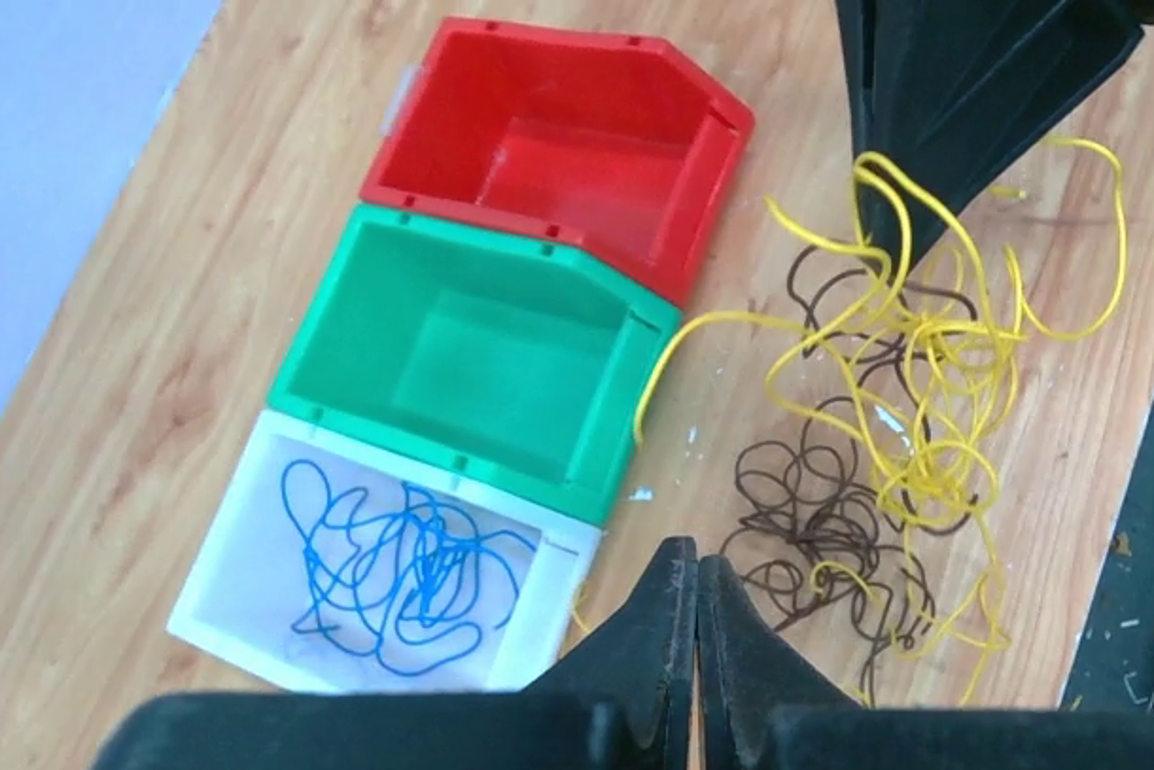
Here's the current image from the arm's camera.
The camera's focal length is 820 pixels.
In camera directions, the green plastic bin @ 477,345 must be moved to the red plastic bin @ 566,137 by 5 cm to the right, 13 cm up and 2 cm forward.
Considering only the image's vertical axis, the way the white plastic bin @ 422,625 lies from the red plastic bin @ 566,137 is down.
